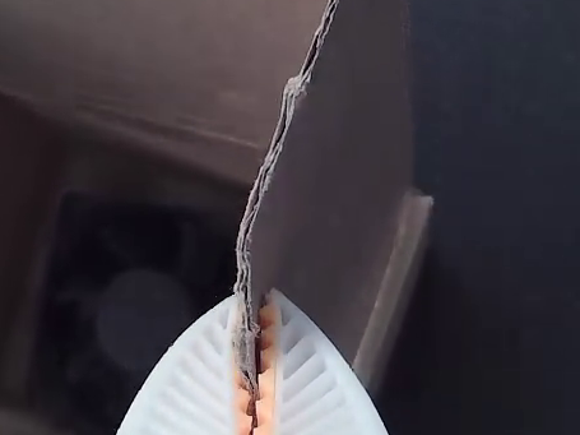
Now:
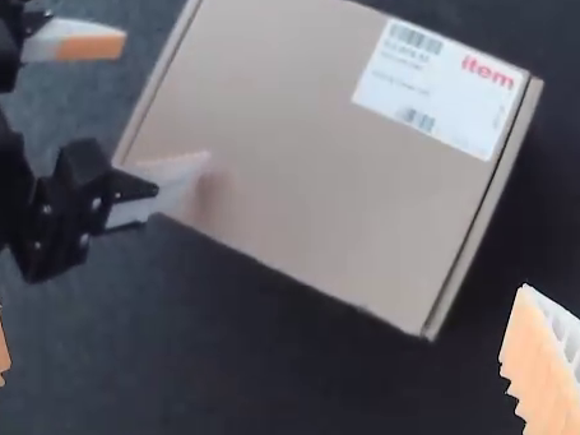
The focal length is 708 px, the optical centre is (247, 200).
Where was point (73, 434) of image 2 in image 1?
out of view
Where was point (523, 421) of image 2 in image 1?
out of view
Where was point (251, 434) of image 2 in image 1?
out of view
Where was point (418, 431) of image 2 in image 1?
out of view
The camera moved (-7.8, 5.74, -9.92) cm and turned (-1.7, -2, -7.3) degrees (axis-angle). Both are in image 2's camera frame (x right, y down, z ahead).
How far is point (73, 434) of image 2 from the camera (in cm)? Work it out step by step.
Match in image 1: out of view, so can't triangulate
Estimated depth ≈ 42.2 cm
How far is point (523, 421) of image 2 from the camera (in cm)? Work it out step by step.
Match in image 1: out of view, so can't triangulate
Estimated depth ≈ 34.5 cm
